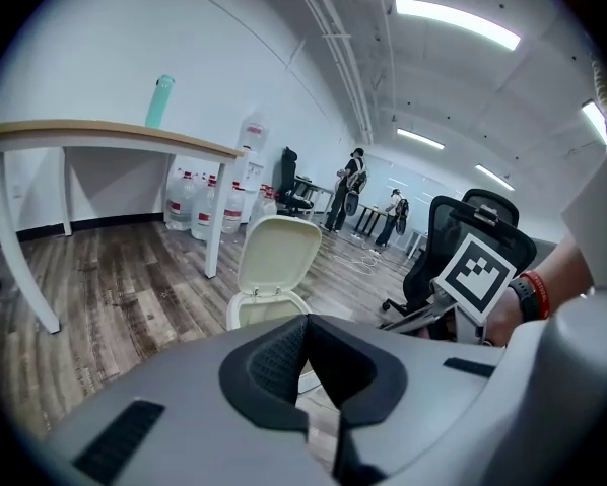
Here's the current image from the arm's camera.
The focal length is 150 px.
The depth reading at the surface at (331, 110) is 2.94 m.
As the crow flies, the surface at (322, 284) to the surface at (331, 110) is 3.88 m.
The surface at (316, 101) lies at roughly 2.39 m from the camera.
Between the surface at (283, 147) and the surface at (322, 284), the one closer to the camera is the surface at (322, 284).
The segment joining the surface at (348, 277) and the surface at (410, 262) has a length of 3.16 m.
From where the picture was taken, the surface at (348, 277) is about 1.75 m away.
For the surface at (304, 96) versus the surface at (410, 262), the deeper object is the surface at (410, 262).
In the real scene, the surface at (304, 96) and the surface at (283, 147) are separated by 1.02 m, point to point.
